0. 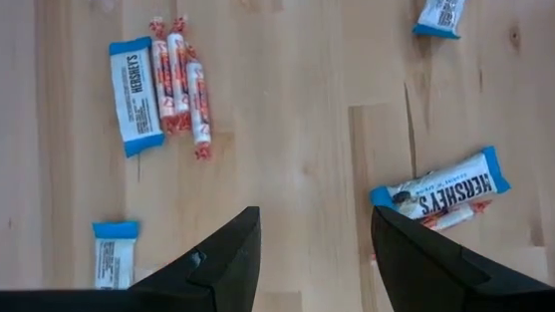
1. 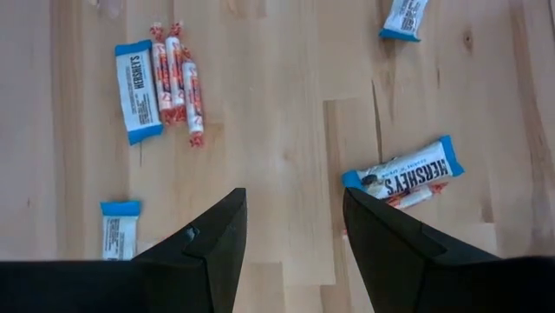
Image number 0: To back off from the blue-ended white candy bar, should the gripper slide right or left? Right
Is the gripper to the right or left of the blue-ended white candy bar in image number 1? Right
